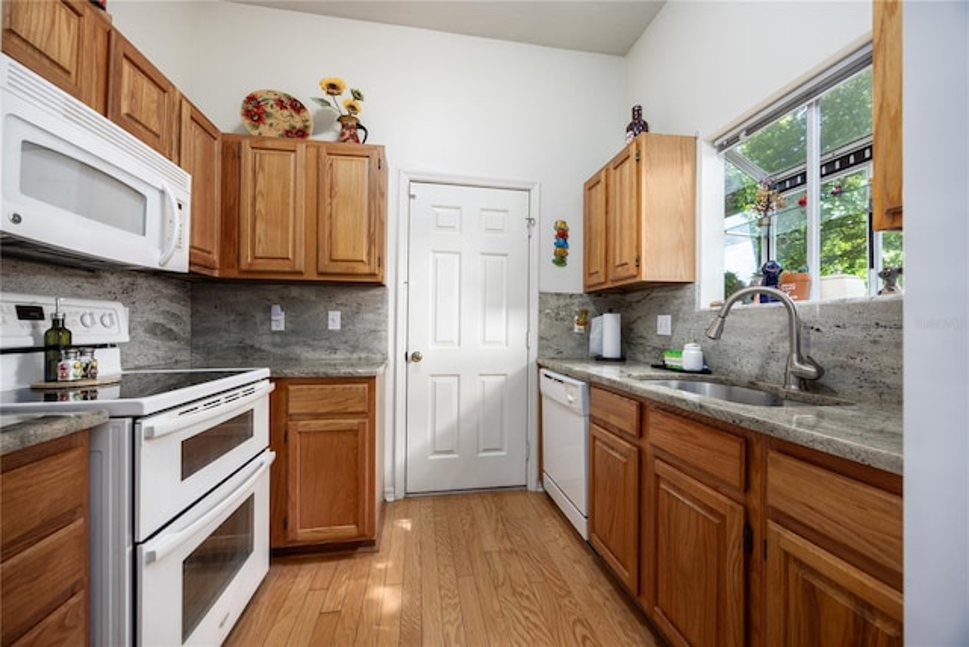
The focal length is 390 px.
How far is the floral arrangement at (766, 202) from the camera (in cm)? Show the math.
Opposite edges: (766, 178), (766, 225)
Real span ≈ 22.0 cm
Apparent span = 225 - 178 = 47 px
Depth = focal length · real span / apparent span = 390 · 22.0 / 47 = 182.6 cm
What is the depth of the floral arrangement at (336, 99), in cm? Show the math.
Opposite edges: (319, 85), (362, 110)
Real span ≈ 29.4 cm
Apparent span = √((362 - 319)² + (110 - 85)²) = 50 px
Depth = focal length · real span / apparent span = 390 · 29.4 / 50 = 229.3 cm
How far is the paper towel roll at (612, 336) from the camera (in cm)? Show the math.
Opposite edges: (611, 312), (611, 359)
Real span ≈ 31.2 cm
Apparent span = 359 - 312 = 47 px
Depth = focal length · real span / apparent span = 390 · 31.2 / 47 = 258.9 cm
